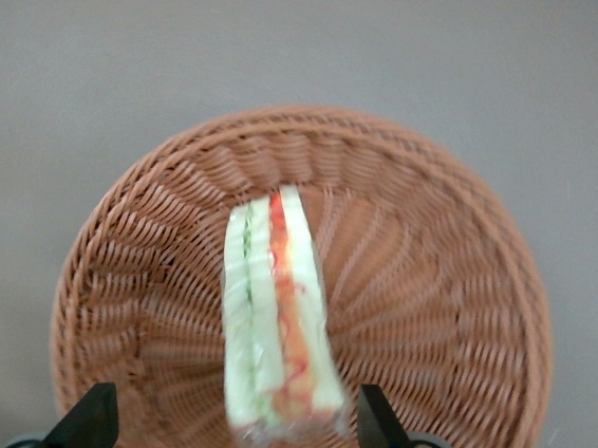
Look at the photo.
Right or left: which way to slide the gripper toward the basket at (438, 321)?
Right.

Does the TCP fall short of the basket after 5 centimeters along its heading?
Yes.

